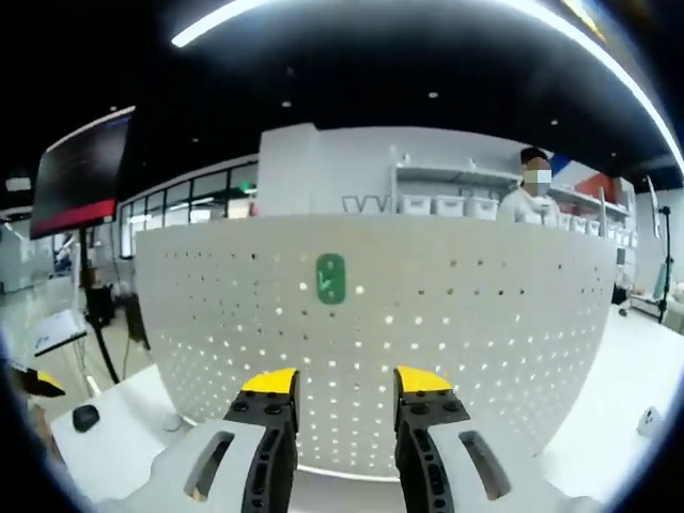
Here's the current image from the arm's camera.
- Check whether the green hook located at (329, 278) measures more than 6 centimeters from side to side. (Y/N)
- N
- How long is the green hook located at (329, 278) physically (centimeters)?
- It's 4.5 centimeters long.
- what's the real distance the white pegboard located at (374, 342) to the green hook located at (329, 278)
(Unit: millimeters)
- Close to 71 millimeters.
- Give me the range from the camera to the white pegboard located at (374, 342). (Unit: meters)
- About 0.195 meters from the camera.
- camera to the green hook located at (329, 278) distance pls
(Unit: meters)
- The depth is 0.195 meters.
